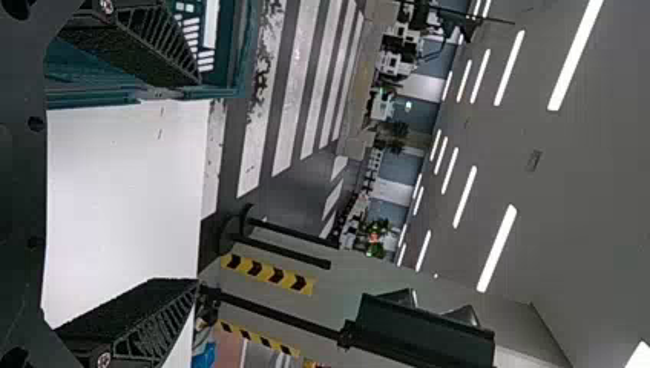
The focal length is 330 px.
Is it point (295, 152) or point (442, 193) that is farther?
point (442, 193)

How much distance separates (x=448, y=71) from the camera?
13.46 m

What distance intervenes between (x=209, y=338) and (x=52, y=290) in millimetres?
2827

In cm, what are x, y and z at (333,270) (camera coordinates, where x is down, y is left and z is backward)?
(76.8, -7.2, -289.4)

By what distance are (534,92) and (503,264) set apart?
7.525 ft

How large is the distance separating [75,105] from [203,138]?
0.46 meters

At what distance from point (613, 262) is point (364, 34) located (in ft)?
17.78

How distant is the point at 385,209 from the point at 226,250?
42.829ft

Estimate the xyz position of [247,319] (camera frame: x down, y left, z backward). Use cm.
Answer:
(114.2, 64.4, -275.2)

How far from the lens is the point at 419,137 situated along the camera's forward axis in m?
14.41

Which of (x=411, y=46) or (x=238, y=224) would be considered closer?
(x=238, y=224)

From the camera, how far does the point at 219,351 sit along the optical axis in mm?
3204

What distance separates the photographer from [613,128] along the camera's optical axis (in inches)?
100.57

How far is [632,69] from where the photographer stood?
2523 millimetres

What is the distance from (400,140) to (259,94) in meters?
12.49

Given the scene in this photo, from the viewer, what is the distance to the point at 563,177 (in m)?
3.08

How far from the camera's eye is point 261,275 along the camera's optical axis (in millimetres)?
2694

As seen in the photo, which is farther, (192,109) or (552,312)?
(552,312)

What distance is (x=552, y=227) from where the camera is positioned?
3.02 meters

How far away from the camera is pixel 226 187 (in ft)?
8.26

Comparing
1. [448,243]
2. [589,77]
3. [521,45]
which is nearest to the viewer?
[589,77]

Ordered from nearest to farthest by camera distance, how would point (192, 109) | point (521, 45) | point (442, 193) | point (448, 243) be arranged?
point (192, 109), point (521, 45), point (448, 243), point (442, 193)

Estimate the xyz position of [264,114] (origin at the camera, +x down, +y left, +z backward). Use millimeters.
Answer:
(-583, 518, -2842)
